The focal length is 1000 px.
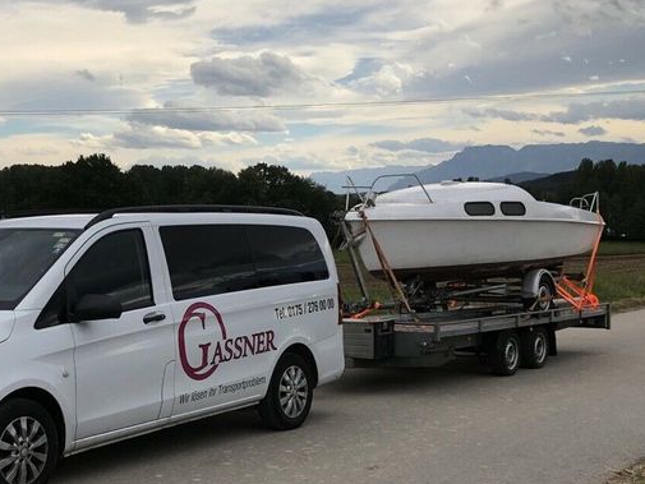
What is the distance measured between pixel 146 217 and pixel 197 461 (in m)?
1.93

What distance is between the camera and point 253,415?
9.59 m

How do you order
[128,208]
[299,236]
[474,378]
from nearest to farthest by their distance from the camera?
1. [128,208]
2. [299,236]
3. [474,378]

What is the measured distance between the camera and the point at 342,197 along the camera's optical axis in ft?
40.8

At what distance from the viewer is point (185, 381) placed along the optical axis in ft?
25.1

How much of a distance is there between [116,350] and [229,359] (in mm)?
1353

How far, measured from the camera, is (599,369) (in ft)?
42.4

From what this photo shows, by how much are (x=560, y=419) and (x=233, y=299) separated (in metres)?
3.41

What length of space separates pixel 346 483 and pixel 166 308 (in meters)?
1.88

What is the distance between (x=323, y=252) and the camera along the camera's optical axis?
9.73 metres

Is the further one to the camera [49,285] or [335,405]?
[335,405]

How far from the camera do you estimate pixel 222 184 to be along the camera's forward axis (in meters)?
64.6

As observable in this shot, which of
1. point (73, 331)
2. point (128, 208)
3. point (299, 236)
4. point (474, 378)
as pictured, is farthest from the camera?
point (474, 378)

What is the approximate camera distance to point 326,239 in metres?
9.87

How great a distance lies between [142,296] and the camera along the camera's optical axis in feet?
24.2

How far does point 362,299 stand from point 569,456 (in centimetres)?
556

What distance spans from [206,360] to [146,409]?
778 millimetres

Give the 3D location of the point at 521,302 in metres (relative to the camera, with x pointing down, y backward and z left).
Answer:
(0.81, -13.62, -2.61)

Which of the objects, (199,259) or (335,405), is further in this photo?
(335,405)

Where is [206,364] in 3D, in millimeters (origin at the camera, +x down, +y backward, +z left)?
(971, -7874, 919)

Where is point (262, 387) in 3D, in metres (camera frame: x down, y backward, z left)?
(1.25, -8.58, 0.51)

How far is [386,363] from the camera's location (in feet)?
36.6
